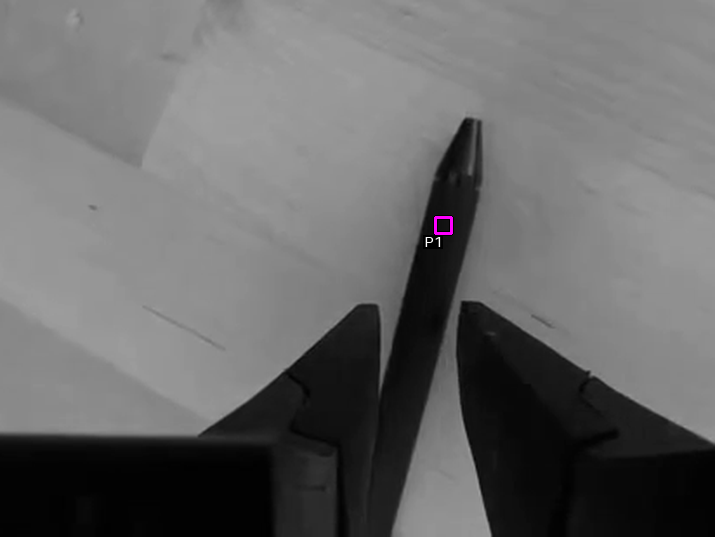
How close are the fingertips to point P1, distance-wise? That's about 0.9 in.
